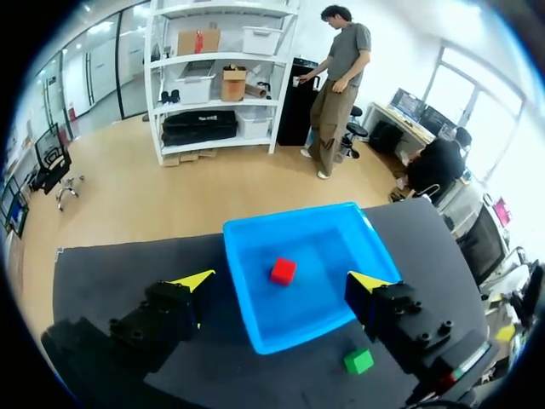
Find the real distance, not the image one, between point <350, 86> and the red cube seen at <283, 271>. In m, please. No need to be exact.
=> 1.4 m
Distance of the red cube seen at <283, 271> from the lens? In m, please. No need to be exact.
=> 0.2 m
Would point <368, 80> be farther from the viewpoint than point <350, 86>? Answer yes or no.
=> yes
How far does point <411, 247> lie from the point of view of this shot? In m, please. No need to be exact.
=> 0.4 m
